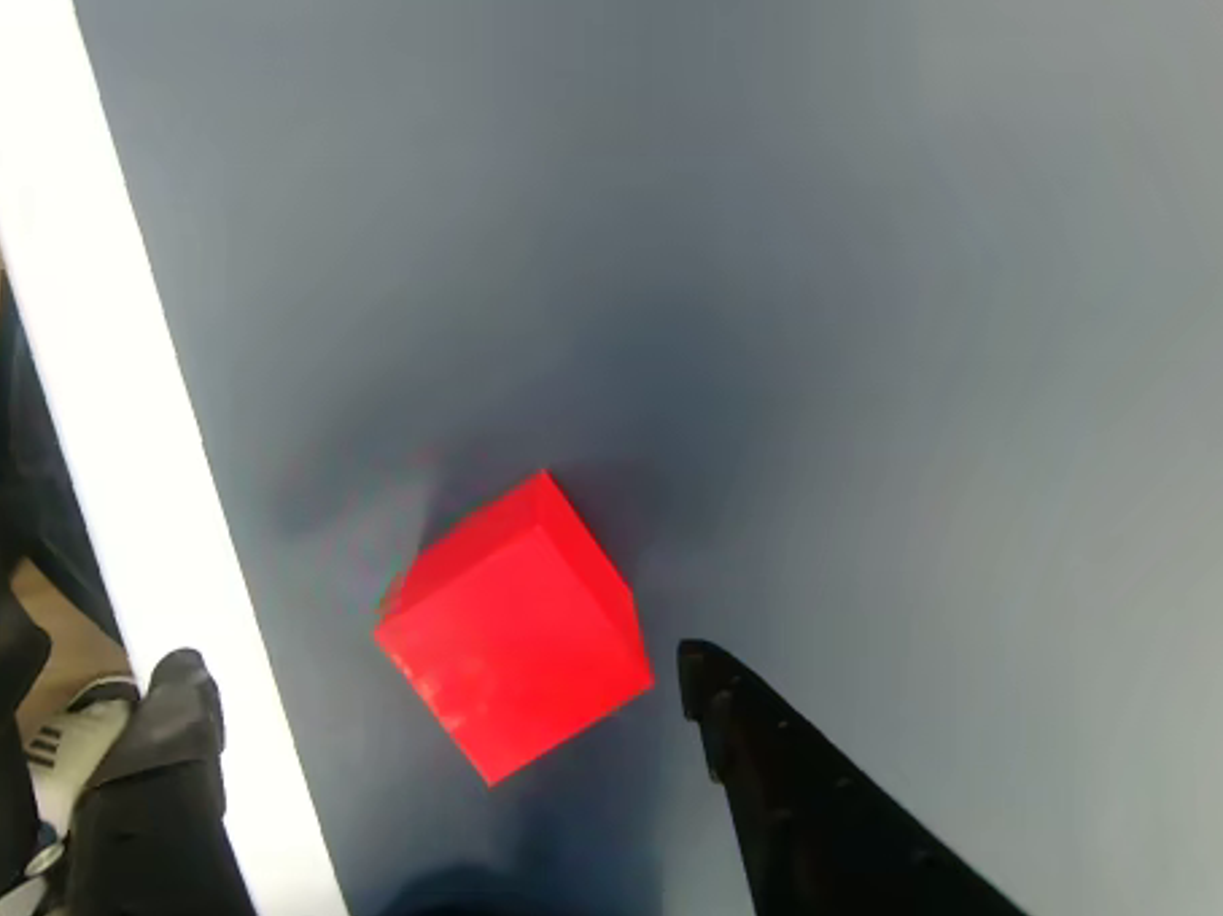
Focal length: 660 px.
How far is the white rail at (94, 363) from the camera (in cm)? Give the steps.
Physical size ≈ 3.1 cm
Edge pixels: (42, 379), (171, 341)
Size in the image = √((171 − 42)² + (379 − 341)²) = 134 px
Distance from the camera = focal length × physical size / size in the image = 660 × 3.1 / 134 = 15.3 cm
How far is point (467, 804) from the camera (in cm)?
17.2
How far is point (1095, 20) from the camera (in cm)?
13.3
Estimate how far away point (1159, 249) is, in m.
0.142
